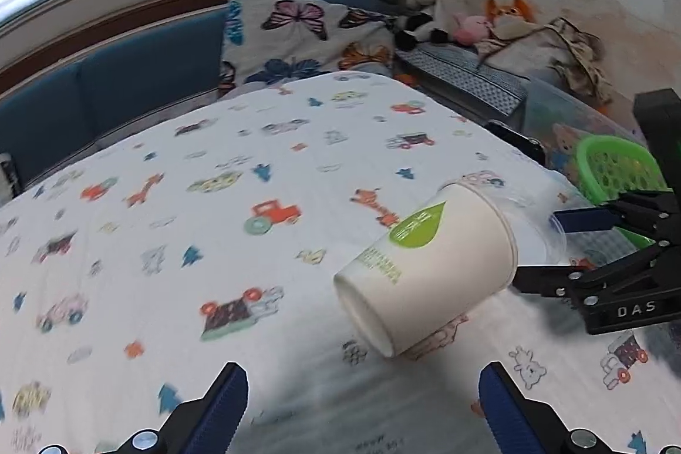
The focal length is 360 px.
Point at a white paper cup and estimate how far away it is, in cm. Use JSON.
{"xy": [451, 253], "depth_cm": 16.9}
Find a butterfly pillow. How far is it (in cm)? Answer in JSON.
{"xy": [278, 39], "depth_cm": 90.8}
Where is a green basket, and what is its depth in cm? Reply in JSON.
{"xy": [614, 165], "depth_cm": 41.0}
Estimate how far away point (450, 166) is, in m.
0.33
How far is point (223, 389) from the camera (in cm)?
9.6
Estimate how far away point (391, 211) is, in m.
0.28
